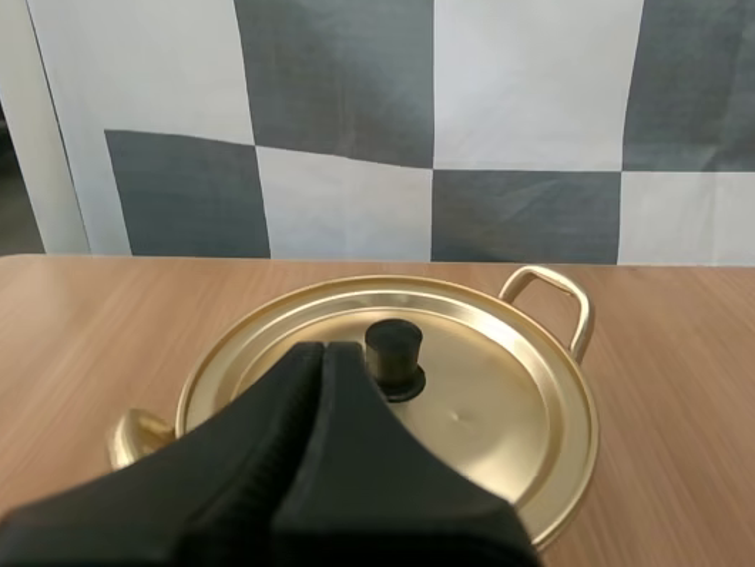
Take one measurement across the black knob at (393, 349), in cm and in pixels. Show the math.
True span ≈ 3.3 cm
Endpoints: (391, 319), (397, 403)
Span in pixels = sqrt((397 - 391)^2 + (403 - 319)^2) = 84 px
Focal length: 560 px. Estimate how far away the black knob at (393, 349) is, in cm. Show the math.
Distance = focal length * true span / span in pixels = 560 * 3.3 / 84 = 22.0 cm
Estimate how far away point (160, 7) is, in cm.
44.3
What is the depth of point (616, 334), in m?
0.378
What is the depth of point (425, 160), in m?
0.449
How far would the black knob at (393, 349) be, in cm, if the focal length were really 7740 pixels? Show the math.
Distance = focal length * true span / span in pixels = 7740 * 3.3 / 84 = 304.1 cm
